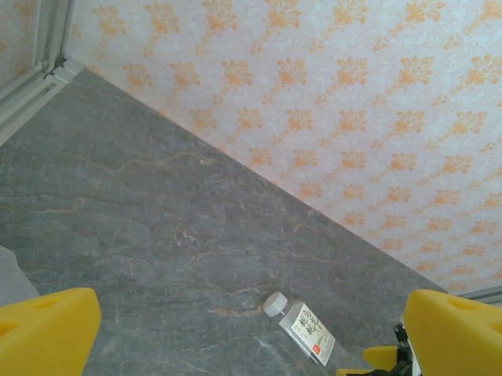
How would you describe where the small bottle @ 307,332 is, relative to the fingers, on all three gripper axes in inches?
right by 3.6 / down by 13.6 / forward by 10.7
